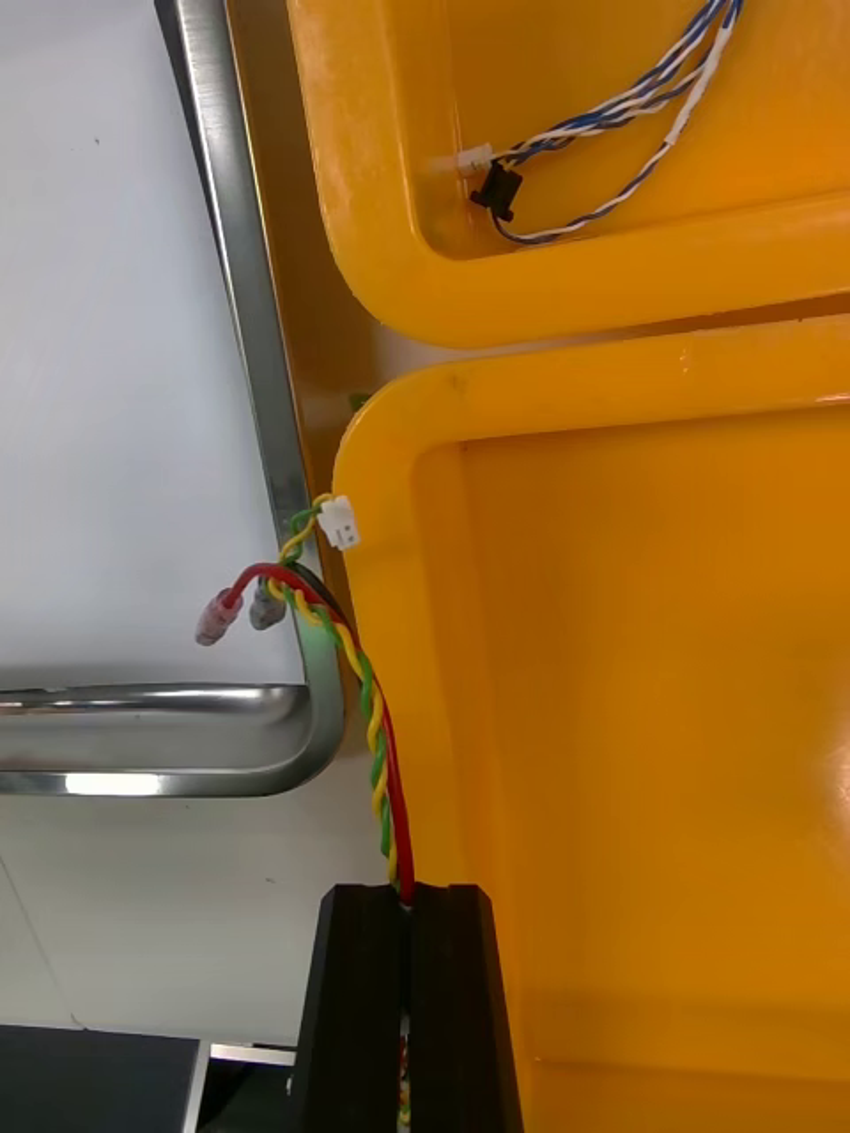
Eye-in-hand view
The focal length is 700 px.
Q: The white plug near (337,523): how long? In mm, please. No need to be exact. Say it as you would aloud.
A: Eleven millimetres
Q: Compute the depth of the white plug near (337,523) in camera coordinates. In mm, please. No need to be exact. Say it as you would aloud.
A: One hundred thirty-nine millimetres
